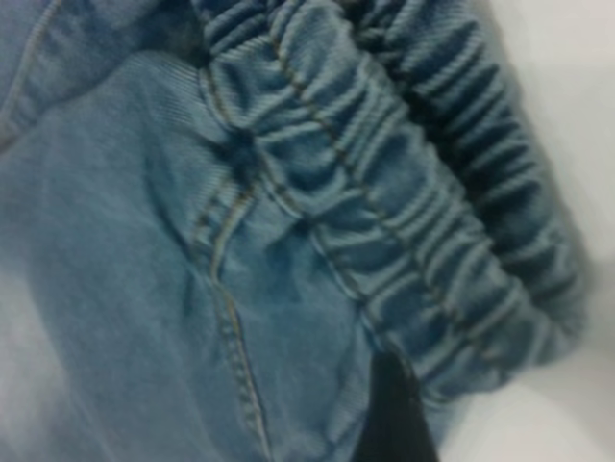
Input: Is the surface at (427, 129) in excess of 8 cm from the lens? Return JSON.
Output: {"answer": true}
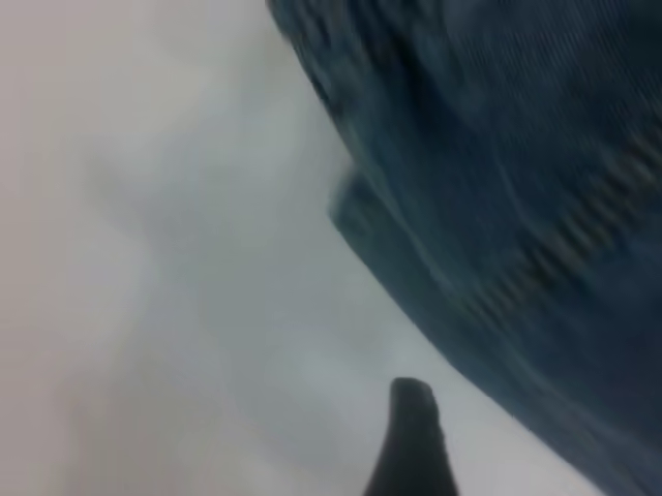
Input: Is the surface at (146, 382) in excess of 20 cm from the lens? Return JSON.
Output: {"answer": true}
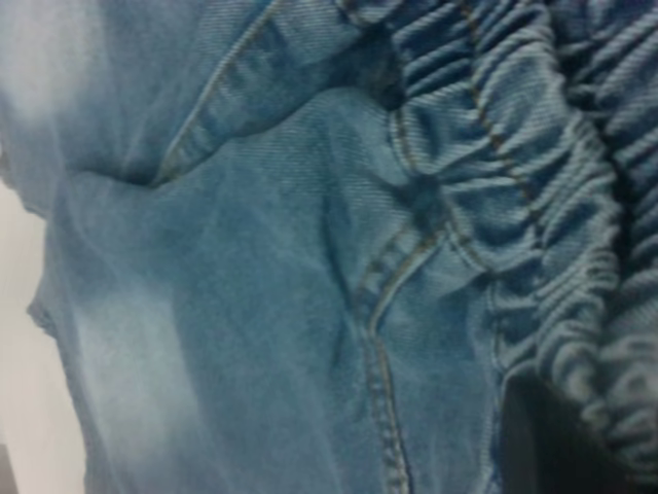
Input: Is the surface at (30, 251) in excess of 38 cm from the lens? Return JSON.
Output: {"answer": true}
